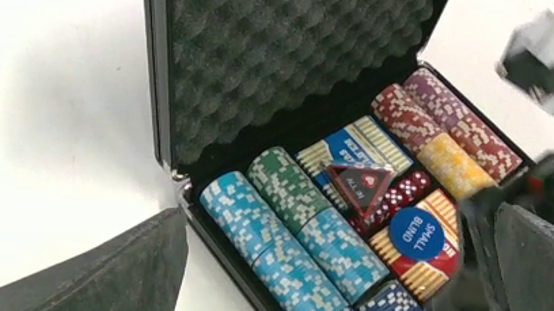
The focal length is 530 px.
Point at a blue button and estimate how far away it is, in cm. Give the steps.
Pixel: (416, 230)
Edge pixels: (416, 208), (416, 260)
Span in pixels = 260 − 208 = 52 px
Actual span ≈ 4.5 cm
Depth = focal length × actual span ÷ span in pixels = 530 × 4.5 ÷ 52 = 45.9 cm
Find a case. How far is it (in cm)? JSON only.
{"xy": [295, 2], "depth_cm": 35.9}
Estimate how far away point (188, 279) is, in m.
0.399
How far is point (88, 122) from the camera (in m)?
0.455
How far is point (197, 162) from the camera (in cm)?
41.1
